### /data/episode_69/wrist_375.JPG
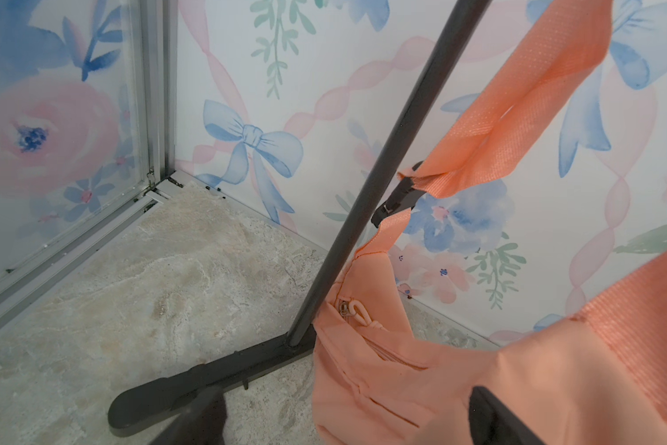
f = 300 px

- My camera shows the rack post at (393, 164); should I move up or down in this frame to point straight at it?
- Up
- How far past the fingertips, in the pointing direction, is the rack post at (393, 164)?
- Approx. 11.1 cm
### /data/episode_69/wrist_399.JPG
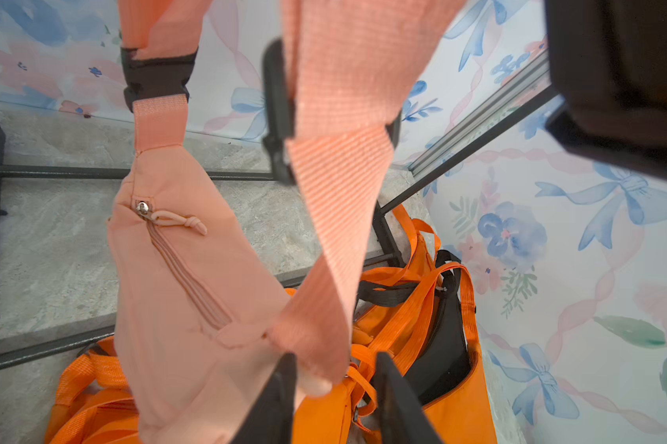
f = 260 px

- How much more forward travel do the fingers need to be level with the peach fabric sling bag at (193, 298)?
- Approx. 5.3 cm
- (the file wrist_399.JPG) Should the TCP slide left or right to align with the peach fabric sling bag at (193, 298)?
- Left
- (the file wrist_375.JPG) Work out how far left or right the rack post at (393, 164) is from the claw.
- 2.7 cm to the right
